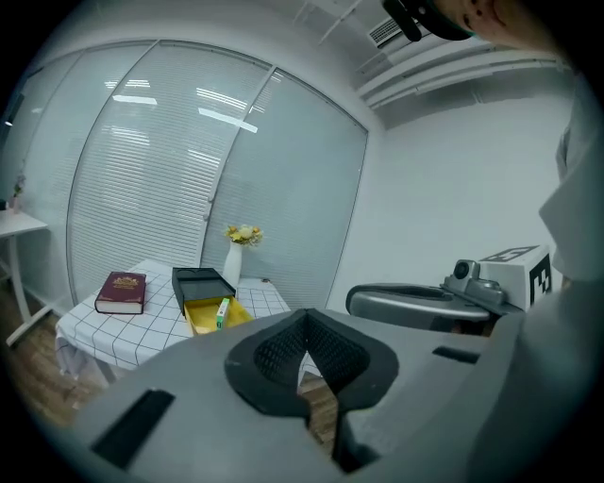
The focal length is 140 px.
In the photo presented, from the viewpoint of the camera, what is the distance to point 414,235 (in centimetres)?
89.5

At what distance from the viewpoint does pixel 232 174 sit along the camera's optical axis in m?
0.77

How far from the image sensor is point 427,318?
0.209 feet

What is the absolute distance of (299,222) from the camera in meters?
1.03

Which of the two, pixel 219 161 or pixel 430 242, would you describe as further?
pixel 430 242

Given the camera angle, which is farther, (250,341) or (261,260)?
(261,260)

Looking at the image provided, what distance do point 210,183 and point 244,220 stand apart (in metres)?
0.30

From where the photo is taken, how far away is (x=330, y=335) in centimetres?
7.6

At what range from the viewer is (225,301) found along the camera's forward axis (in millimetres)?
429

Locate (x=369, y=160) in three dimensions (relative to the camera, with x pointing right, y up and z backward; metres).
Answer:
(0.668, 0.797, -1.234)

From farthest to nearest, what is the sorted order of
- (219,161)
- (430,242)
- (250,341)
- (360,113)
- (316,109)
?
(360,113) → (316,109) → (430,242) → (219,161) → (250,341)

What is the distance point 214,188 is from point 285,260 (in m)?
0.67

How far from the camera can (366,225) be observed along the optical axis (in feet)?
3.96

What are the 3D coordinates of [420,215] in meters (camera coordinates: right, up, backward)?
(0.888, 0.190, -0.884)

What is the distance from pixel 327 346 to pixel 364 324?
1.09 inches

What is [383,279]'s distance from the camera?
1000 mm

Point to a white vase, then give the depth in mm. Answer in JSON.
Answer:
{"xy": [234, 264], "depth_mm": 707}

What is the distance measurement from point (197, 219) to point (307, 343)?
88.9cm
